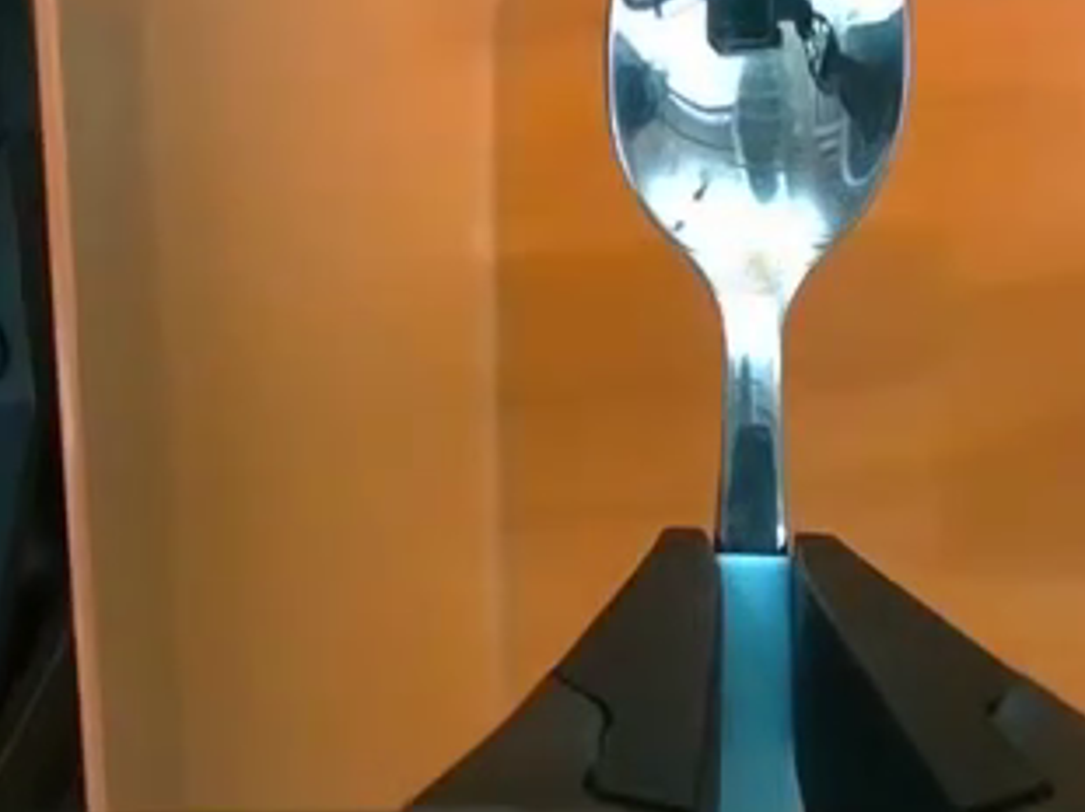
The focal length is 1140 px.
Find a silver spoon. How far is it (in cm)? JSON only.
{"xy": [757, 22], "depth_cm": 10.3}
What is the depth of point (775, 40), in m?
0.104
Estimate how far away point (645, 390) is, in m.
0.151
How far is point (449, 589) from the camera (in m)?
0.161
